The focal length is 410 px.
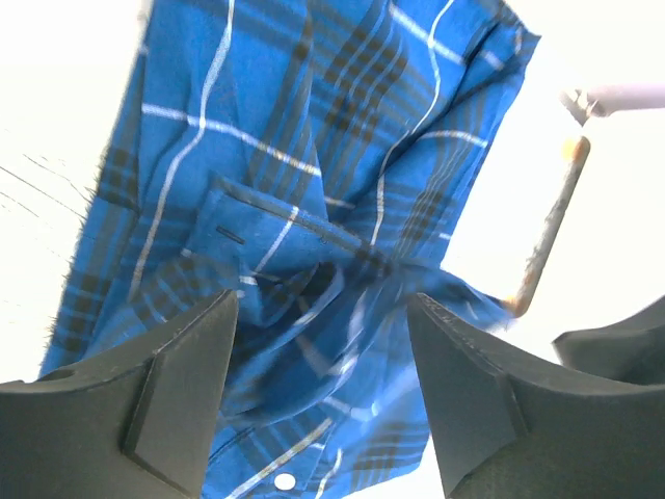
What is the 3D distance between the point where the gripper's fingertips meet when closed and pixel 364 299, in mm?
50

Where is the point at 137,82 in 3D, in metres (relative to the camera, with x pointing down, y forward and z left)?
(-0.076, 0.181, 0.084)

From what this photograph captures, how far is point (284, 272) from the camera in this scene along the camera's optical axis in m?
0.201

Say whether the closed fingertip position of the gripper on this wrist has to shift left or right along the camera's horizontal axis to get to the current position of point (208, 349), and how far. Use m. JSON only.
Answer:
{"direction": "left", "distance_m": 0.033}

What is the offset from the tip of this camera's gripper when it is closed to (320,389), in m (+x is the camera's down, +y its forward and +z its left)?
(0.045, 0.038, 0.000)

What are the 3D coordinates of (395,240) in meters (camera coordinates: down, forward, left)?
(-0.009, 0.283, -0.049)

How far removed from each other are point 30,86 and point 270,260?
0.121m

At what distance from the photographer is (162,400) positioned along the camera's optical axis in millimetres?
86

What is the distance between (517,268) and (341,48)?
0.366m

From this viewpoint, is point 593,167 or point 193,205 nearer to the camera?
point 193,205

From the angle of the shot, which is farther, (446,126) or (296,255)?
(446,126)

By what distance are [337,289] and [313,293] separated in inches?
0.45

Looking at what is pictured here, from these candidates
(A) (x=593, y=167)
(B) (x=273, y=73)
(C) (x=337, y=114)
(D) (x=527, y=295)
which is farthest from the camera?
(D) (x=527, y=295)

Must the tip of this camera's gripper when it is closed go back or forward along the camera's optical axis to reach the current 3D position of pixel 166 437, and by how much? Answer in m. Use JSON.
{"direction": "back", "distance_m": 0.061}

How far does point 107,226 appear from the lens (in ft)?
0.625

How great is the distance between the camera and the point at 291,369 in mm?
187

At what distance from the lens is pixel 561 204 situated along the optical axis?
486mm

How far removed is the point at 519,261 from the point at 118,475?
487 millimetres

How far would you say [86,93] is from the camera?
0.173 meters

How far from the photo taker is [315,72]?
0.223 m

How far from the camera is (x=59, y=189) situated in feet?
0.583

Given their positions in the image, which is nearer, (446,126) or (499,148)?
(446,126)

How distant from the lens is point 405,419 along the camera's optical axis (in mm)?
297

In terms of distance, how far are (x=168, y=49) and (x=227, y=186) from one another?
0.210 feet

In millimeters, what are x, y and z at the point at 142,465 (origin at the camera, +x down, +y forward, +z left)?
(40, 77, 35)

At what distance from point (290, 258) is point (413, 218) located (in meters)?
0.124

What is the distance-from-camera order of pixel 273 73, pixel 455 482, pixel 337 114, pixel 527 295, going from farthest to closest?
pixel 527 295, pixel 337 114, pixel 273 73, pixel 455 482
